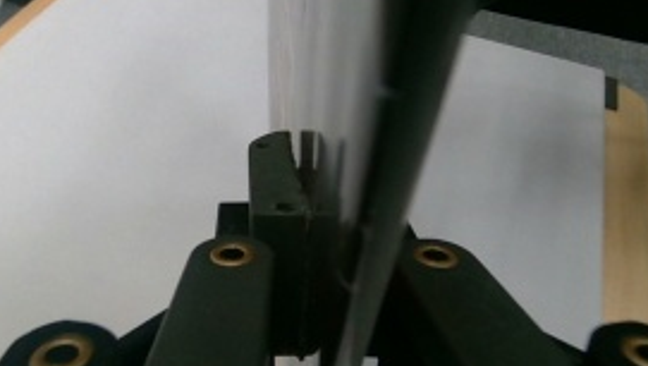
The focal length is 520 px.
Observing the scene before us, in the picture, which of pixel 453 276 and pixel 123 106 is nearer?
pixel 453 276

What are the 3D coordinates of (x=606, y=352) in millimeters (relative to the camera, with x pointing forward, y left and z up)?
(64, -33, -20)

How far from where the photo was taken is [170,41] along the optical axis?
45.8 cm

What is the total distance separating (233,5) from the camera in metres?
0.500

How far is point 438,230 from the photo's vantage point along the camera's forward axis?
0.360m

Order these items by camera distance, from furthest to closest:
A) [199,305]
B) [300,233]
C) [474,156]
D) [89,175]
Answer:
[474,156]
[89,175]
[300,233]
[199,305]

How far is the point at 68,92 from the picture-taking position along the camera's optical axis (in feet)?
1.330

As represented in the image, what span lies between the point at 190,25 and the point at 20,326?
30.5 cm

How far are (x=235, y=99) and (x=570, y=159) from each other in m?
0.265

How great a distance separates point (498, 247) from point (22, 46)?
0.425m

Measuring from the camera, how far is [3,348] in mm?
276

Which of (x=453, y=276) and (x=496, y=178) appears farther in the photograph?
(x=496, y=178)

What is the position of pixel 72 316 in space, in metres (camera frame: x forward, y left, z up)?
(0.292, 0.149, -0.080)

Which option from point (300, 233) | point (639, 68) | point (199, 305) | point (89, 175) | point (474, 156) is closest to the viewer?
point (199, 305)

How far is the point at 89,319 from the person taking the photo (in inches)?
11.52

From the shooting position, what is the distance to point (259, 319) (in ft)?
0.209

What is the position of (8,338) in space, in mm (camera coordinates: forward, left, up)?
(280, 182, -90)

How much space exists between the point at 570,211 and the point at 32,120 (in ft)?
1.334

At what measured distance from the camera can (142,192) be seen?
0.352 meters

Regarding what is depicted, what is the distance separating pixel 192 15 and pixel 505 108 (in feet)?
0.965

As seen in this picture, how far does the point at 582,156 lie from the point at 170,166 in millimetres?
313

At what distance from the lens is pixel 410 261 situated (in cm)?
7.9

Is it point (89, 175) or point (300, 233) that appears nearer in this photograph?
point (300, 233)
